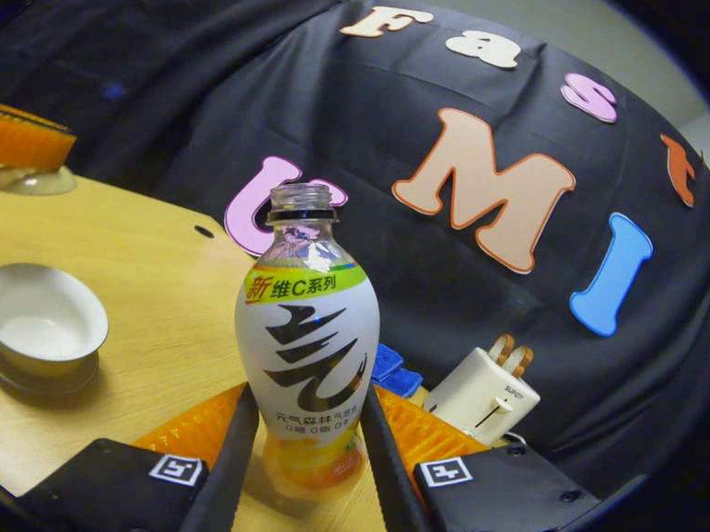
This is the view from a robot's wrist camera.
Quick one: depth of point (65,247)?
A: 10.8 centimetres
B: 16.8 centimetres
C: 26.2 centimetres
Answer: C: 26.2 centimetres
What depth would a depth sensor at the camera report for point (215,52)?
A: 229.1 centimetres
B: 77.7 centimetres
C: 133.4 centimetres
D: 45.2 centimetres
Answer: B: 77.7 centimetres
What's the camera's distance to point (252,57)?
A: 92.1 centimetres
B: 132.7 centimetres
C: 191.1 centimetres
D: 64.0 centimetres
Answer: A: 92.1 centimetres
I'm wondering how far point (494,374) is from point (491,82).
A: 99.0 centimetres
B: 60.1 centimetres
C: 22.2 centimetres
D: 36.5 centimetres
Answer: A: 99.0 centimetres
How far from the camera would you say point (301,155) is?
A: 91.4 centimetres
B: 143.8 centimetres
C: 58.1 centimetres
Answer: A: 91.4 centimetres
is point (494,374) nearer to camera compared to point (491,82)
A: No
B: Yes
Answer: B: Yes
